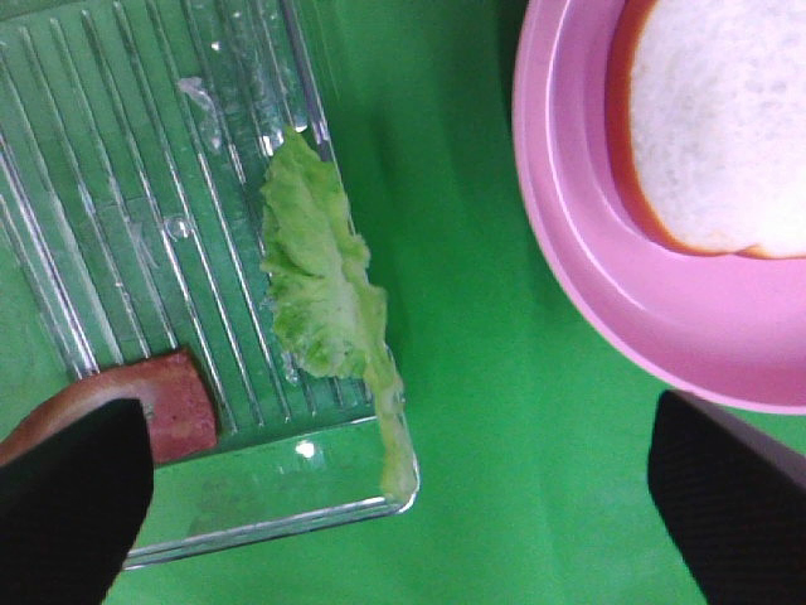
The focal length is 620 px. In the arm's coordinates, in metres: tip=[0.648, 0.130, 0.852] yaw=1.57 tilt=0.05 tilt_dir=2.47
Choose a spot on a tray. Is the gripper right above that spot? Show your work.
Tray: at (146, 110)
Going straight down, the gripper lands at: (385, 260)
Error right in the picture ≈ -0.082 m
Error up in the picture ≈ 0.053 m
Picture right, in the arm's axes = (cos(yaw), sin(yaw)) = (cos(1.57), sin(1.57)) = (0.001, 1.000)
Picture up, in the arm's axes = (-sin(yaw), cos(yaw)) = (-1.000, 0.001)
Move = error right × picture right + error up × picture up = -0.082 × (0.001, 1.000) + 0.053 × (-1.000, 0.001) = (-0.053, -0.082) m
New position = tip + move = (0.648, 0.130) + (-0.053, -0.082) = (0.595, 0.048) m
Length of the move = √((-0.053)² + (-0.082)²) = 0.098 m
Lined up (within 0.02 m)? 0.098 ≥ 0.02, so no
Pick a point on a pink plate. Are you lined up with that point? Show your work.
Pink plate: at (714, 324)
Going straight down, the gripper lands at: (385, 260)
Error right in the picture ≈ 0.120 m
Error up in the picture ≈ -0.018 m
Picture right, in the arm's axes = (cos(yaw), sin(yaw)) = (cos(1.57), sin(1.57)) = (0.001, 1.000)
Picture up, in the arm's axes = (-sin(yaw), cos(yaw)) = (-1.000, 0.001)
Move = error right × picture right + error up × picture up = 0.120 × (0.001, 1.000) + (-0.018) × (-1.000, 0.001) = (0.018, 0.120) m
New position = tip + move = (0.648, 0.130) + (0.018, 0.120) = (0.666, 0.250) m
Length of the move = √(0.018² + 0.120²) = 0.121 m
Lined up (within 0.02 m)? 0.121 ≥ 0.02, so no
